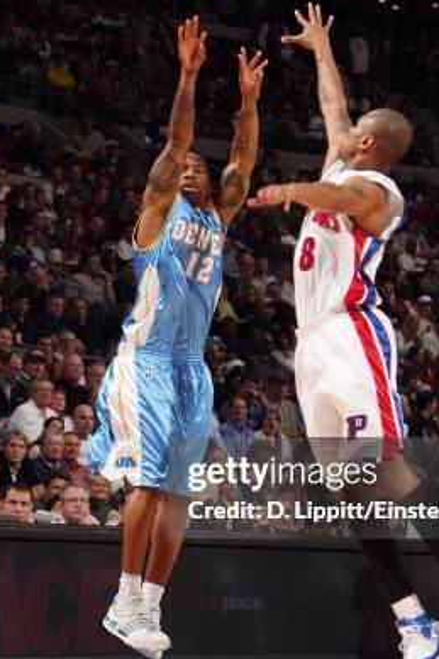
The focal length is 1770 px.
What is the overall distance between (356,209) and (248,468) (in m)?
5.04

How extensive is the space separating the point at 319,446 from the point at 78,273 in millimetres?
9170

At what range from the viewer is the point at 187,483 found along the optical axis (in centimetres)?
840

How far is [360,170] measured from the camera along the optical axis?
7.56 metres

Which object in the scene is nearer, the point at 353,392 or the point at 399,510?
the point at 353,392

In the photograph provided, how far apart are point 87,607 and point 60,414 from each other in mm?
2381

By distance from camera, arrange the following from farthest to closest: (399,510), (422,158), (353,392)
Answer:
1. (422,158)
2. (399,510)
3. (353,392)

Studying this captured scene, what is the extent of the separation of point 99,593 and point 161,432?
10.1 ft

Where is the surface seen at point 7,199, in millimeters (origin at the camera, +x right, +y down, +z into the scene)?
(-2008, -1237, 16821)

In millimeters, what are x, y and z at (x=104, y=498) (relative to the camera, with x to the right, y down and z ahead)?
(-802, 1179, 12352)

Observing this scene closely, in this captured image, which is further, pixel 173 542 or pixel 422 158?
pixel 422 158

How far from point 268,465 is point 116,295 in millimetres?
4321

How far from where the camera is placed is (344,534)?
40.0 feet

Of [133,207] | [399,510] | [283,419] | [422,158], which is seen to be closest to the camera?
[399,510]

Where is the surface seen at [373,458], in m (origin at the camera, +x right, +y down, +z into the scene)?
(0.63, 0.53, 7.23)

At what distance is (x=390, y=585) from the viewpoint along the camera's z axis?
24.4 ft

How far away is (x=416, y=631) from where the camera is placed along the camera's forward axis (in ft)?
24.2

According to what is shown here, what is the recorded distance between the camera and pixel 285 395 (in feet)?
47.8

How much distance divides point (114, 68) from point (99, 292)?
7826 mm

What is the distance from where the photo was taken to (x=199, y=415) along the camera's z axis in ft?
28.2

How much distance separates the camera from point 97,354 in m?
15.1

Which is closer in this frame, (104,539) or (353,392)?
(353,392)

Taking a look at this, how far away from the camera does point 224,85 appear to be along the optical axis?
24.4 meters
